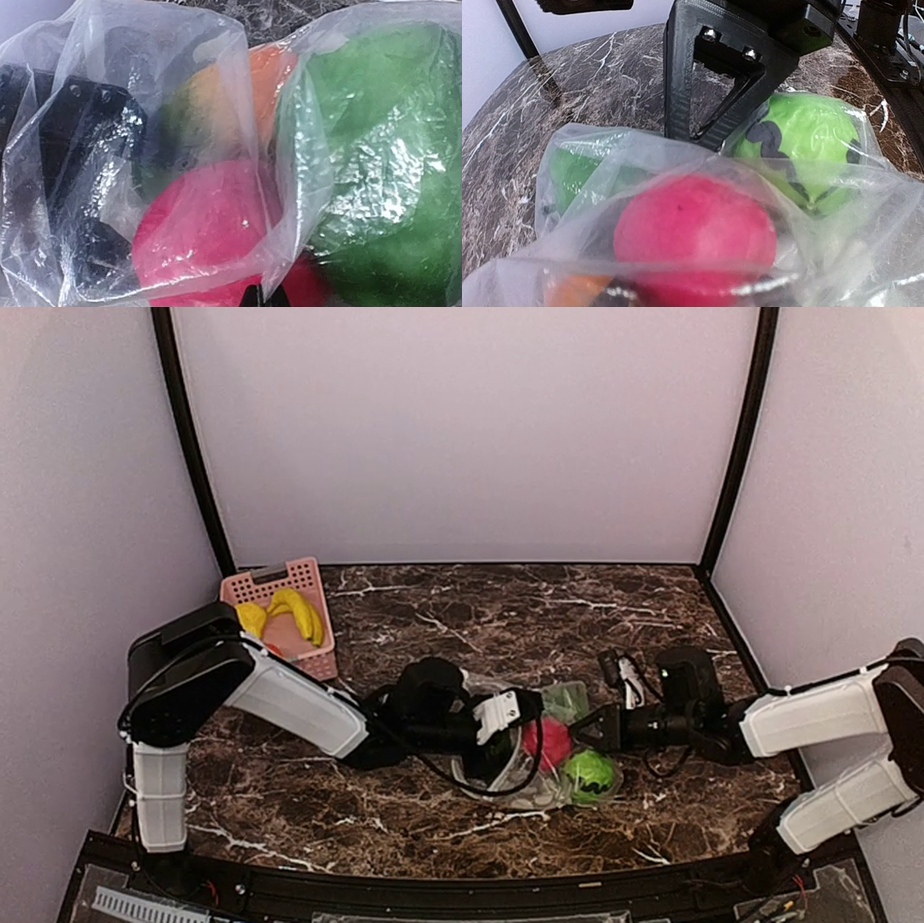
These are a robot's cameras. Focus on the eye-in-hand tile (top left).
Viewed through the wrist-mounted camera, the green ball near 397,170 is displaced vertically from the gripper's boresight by 4.3 centimeters up.
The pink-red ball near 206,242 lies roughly 2.4 centimeters from the fingertips.
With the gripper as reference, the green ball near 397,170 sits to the right.
